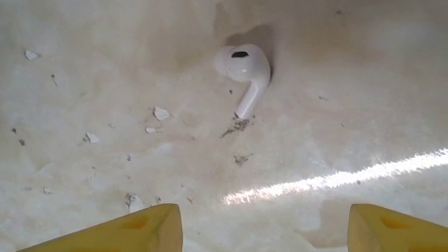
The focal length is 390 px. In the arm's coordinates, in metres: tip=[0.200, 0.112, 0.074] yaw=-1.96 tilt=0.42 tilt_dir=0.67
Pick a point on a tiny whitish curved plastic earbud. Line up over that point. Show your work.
Tiny whitish curved plastic earbud: pixel (244, 63)
Going straight down, the gripper lands at: (325, 126)
Offset right in the image ~ -0.033 m
Offset up in the image ~ 0.024 m
Image right, in the arm's axes = (cos(yaw), sin(yaw)) = (cos(-1.96), sin(-1.96)) = (-0.379, -0.925)
Image up, in the arm's axes = (-sin(yaw), cos(yaw)) = (0.925, -0.379)
Move = offset right * image right + offset up * image up = -0.033 * (-0.379, -0.925) + 0.024 * (0.925, -0.379) = (0.035, 0.021) m
New position = tip + move = (0.200, 0.112) + (0.035, 0.021) = (0.235, 0.133) m
Length of the move = sqrt(0.035**2 + 0.021**2) = 0.041 m
Lined up before moving (within 0.02 m)? 0.041 >= 0.02, so no
